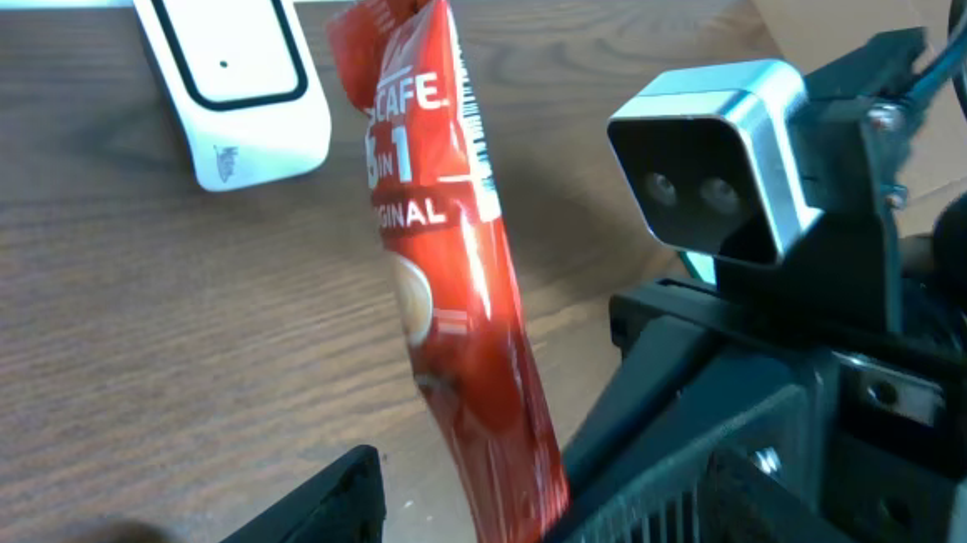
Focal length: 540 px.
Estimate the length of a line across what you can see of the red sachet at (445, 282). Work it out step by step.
True size ≈ 1.9 cm
Opposite edges: (397, 295), (510, 266)
Apparent size = √((510 − 397)² + (295 − 266)²) = 117 px
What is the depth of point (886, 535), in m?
0.130
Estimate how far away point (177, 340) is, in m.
0.334
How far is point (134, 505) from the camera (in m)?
0.299
